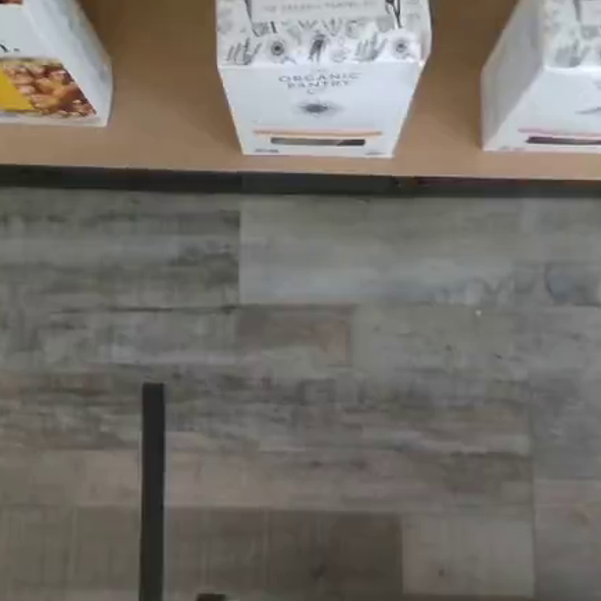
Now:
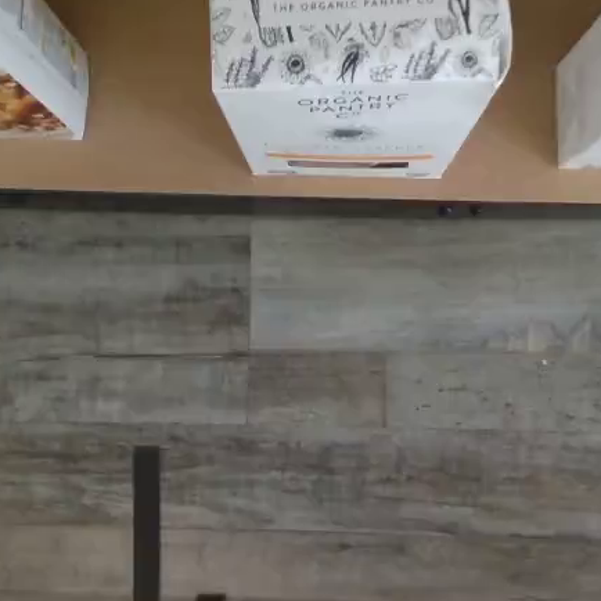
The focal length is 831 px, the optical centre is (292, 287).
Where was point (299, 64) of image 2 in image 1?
[280, 48]
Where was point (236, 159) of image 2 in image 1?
[229, 142]
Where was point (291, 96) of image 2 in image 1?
[274, 73]
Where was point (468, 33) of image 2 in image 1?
[400, 28]
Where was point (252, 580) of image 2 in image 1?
[240, 492]
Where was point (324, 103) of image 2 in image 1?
[298, 79]
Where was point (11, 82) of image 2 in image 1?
[62, 70]
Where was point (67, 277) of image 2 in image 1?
[88, 245]
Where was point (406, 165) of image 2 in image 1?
[363, 143]
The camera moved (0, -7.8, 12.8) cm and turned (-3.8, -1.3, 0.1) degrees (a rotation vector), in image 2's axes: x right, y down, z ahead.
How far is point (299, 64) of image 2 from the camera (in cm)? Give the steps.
Same point in image 1: (280, 48)
Lens distortion: small
Without the rotation = (280, 48) rotated by (3.8, 1.3, -0.1) degrees = (298, -13)
Parallax in y = -13 - 64 = -77 px
Pixels from centre = -13 - 287 = -300 px
Depth = (focal length * move down - pixels from centre * move ahead) / parallax = (831 * (-7.8) - (-300) * 12.8) / (-77) = (-6481.8 - (-3840)) / (-77) = -2641.8 / (-77) = 34.3 cm
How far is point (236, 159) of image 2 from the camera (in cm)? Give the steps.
Same point in image 1: (229, 142)
Lens distortion: small
Without the rotation = (229, 142) rotated by (3.8, 1.3, -0.1) degrees = (247, 85)
Parallax in y = 85 - 159 = -74 px
Pixels from centre = 85 - 287 = -202 px
Depth = (focal length * move down - pixels from centre * move ahead) / parallax = (831 * (-7.8) - (-202) * 12.8) / (-74) = (-6481.8 - (-2585.6)) / (-74) = -3896.2 / (-74) = 52.7 cm
